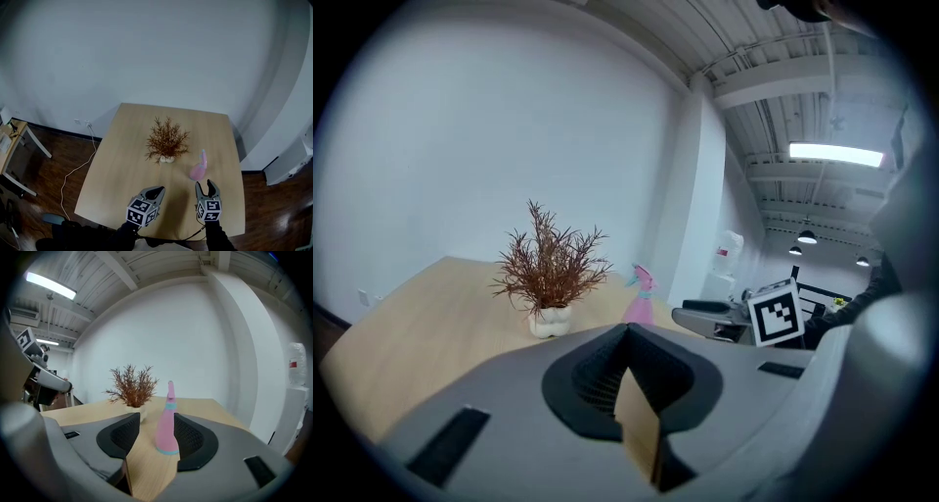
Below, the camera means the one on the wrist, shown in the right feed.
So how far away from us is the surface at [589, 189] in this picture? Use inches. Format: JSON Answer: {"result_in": 32.9}
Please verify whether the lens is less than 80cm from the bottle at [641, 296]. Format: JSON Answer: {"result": true}
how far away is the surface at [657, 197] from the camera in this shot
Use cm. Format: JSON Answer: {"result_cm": 114.7}
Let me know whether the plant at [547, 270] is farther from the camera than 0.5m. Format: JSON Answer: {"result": false}
